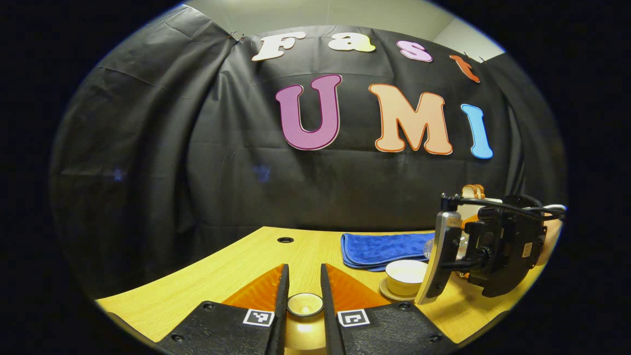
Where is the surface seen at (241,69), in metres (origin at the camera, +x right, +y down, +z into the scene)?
(-0.359, -0.635, 0.674)

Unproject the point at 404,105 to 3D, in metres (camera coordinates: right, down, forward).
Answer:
(0.341, -0.320, 0.560)

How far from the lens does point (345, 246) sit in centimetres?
41.4

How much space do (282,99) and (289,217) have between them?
1.785 feet

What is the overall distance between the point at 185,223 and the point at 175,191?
5.44 inches

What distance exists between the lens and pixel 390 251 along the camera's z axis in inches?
14.24

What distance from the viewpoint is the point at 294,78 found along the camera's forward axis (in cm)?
65.5

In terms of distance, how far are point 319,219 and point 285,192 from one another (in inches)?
6.86

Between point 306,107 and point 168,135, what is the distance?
53.2 centimetres

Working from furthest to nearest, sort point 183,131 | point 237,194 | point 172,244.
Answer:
1. point 237,194
2. point 183,131
3. point 172,244

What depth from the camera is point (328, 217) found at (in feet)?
2.12

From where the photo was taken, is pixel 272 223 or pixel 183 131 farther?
pixel 272 223

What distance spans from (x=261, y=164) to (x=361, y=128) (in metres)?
0.41

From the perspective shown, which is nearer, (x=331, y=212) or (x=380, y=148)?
(x=380, y=148)

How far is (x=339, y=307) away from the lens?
0.230 feet

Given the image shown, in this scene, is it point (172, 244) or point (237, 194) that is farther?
point (237, 194)

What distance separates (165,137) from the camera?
1.439 ft

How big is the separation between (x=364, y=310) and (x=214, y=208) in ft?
2.16

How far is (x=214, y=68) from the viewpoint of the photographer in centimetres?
59.4

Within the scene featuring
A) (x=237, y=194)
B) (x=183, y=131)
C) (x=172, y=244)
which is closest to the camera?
(x=172, y=244)

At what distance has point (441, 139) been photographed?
0.55m

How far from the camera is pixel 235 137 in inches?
25.96

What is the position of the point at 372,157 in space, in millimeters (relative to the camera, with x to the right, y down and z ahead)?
(203, -84, 601)
